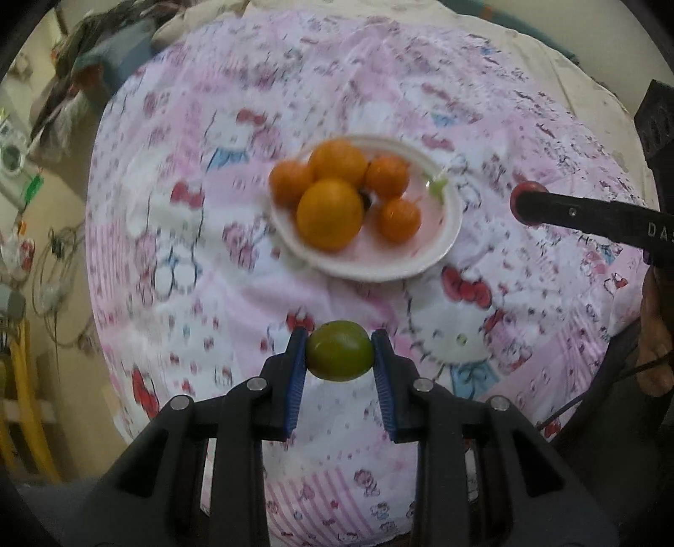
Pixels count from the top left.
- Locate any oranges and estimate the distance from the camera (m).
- (330, 212), 0.210 m
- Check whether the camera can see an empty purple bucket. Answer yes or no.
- no
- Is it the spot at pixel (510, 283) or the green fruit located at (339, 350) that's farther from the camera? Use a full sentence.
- As for the spot at pixel (510, 283) and the green fruit located at (339, 350), the farther away is the spot at pixel (510, 283).
